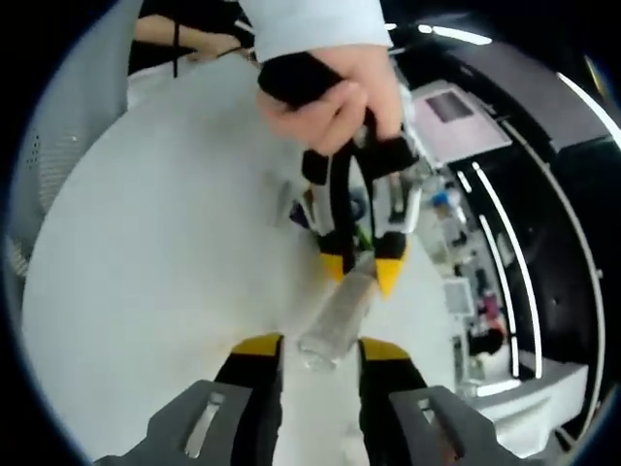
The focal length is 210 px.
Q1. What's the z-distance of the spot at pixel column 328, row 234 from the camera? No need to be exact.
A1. 15 cm or so.

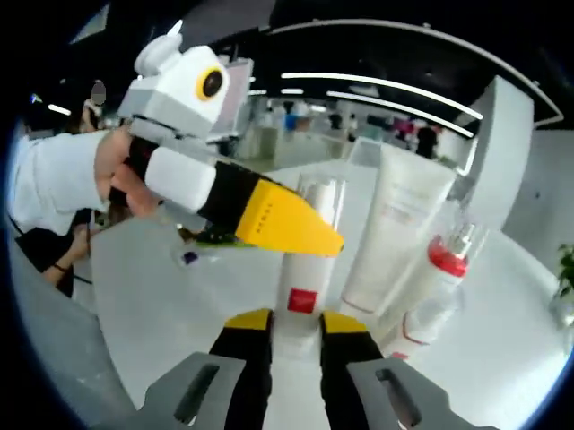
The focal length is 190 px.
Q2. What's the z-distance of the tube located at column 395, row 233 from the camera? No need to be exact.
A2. 13 cm or so.

